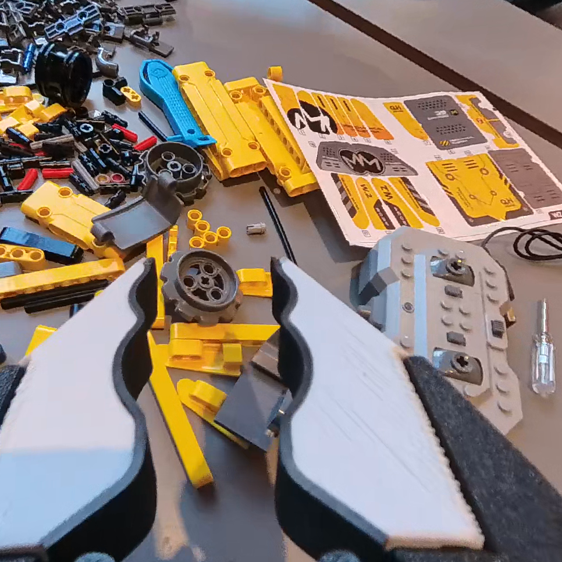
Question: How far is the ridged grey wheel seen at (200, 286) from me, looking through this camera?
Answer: 20.9 cm

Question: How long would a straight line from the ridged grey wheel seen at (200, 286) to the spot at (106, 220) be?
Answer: 5.9 cm

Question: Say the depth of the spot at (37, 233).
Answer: 21.8 cm

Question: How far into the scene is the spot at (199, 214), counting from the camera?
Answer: 24.2 cm

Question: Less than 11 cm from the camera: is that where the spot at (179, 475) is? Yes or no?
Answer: No

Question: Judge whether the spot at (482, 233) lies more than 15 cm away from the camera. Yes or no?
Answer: Yes

